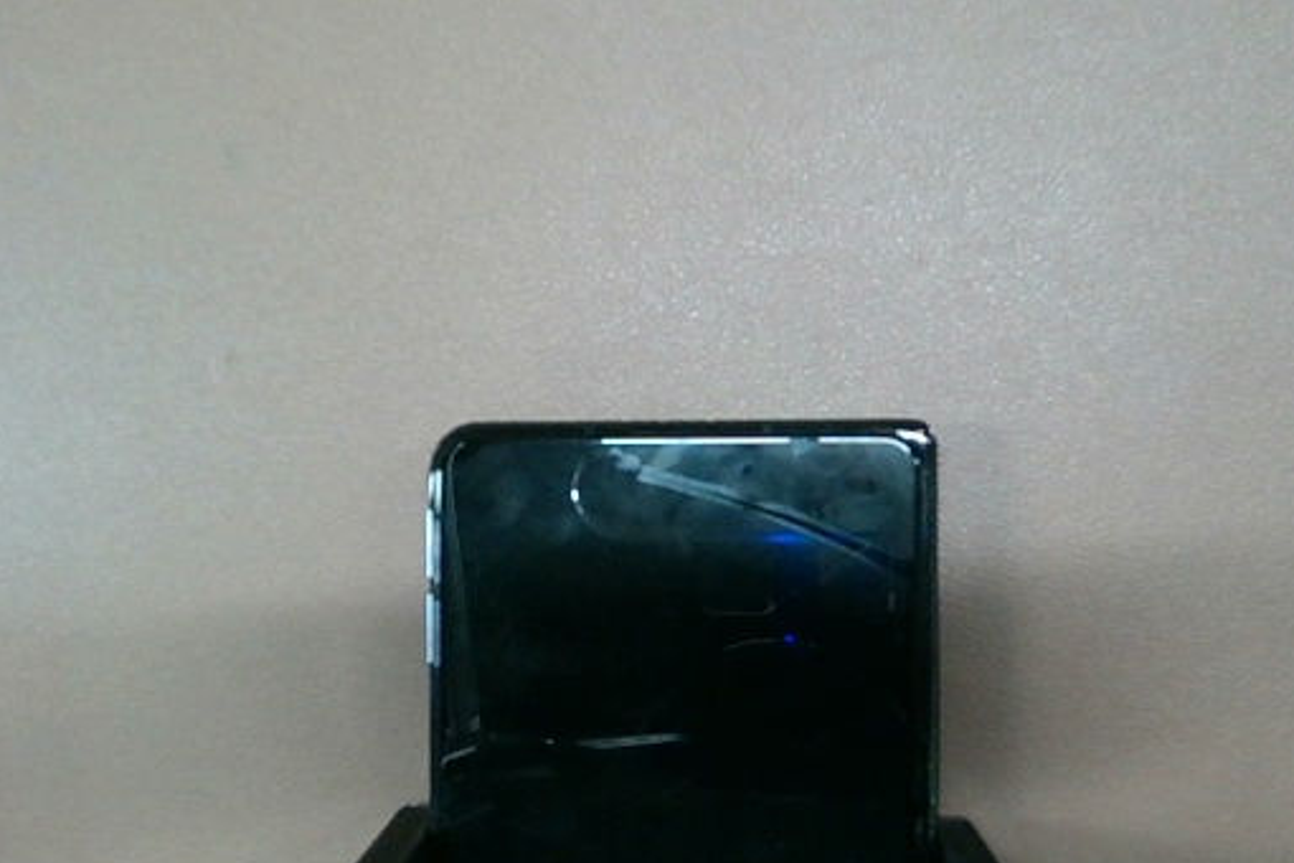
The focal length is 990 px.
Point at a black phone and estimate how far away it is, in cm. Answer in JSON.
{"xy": [683, 615], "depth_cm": 13.2}
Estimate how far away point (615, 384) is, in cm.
14.6
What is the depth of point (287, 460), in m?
0.150
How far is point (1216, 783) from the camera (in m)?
0.141
